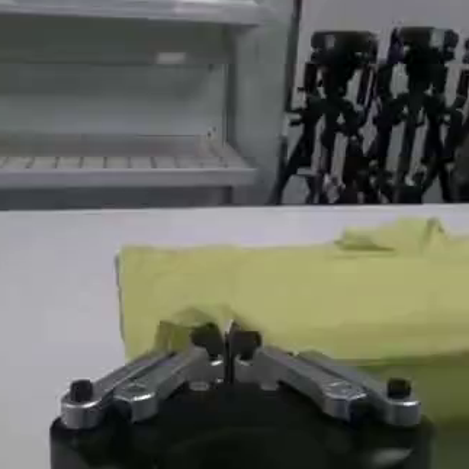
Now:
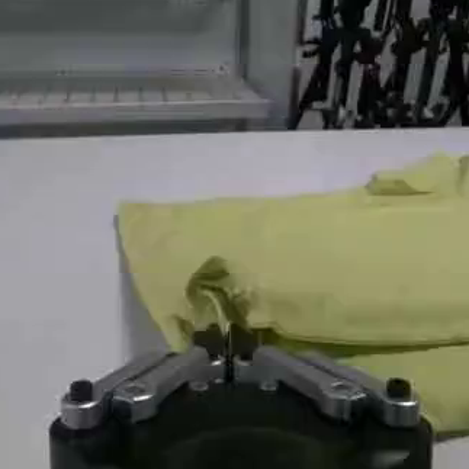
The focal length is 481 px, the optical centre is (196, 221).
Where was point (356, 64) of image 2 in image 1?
[340, 135]
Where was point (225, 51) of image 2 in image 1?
[213, 118]
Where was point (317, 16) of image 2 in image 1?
[301, 88]
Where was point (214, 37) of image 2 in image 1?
[202, 104]
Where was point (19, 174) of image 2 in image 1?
[7, 248]
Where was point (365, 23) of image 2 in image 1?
[347, 96]
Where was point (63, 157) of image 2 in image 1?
[52, 229]
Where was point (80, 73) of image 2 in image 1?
[69, 135]
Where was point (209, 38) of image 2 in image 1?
[197, 105]
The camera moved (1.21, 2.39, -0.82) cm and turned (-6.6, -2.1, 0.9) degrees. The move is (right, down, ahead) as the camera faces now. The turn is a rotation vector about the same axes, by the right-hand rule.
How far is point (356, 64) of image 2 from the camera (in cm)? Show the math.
In image 1: (340, 135)
Lens distortion: small
With the camera's turn undone = (340, 135) rotated by (6.6, 2.1, -0.9) degrees = (362, 72)
Disparity in y = 72 - 64 = 8 px, too small to triangulate
Estimated depth ≈ 119.6 cm
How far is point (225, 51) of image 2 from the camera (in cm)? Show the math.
In image 1: (213, 118)
Lens distortion: small
With the camera's turn undone = (213, 118) rotated by (6.6, 2.1, -0.9) degrees = (229, 58)
Disparity in y = 58 - 51 = 7 px, too small to triangulate
Estimated depth ≈ 143.1 cm
